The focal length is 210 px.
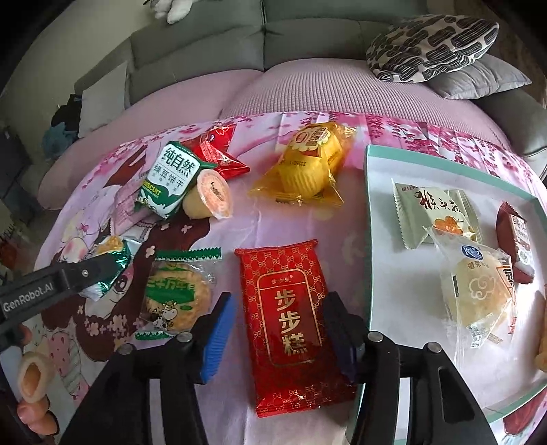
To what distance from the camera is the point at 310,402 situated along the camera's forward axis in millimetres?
96

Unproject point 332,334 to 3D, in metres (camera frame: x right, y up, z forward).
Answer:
(0.026, -0.043, 0.088)

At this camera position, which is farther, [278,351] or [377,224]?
[377,224]

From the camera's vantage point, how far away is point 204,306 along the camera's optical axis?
5.29 inches

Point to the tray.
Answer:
(371, 240)

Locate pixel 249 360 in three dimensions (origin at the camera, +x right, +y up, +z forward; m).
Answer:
(-0.018, -0.076, 0.119)

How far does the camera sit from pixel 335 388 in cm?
9.8

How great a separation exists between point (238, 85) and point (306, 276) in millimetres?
665

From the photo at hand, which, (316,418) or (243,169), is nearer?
(316,418)

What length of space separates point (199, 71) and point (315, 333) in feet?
3.35

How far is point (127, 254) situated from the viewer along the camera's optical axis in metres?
0.14

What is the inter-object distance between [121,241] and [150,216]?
2.59 inches

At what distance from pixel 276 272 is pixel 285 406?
0.288ft

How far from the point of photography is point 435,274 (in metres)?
0.13

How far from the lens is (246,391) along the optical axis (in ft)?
0.35

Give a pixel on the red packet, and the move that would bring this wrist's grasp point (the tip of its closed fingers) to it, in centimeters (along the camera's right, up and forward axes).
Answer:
(287, 318), offset (0.5, -1.1, -0.6)

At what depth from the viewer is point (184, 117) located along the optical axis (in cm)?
39.8

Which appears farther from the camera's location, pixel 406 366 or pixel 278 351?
pixel 278 351

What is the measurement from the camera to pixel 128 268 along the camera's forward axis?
17.3cm
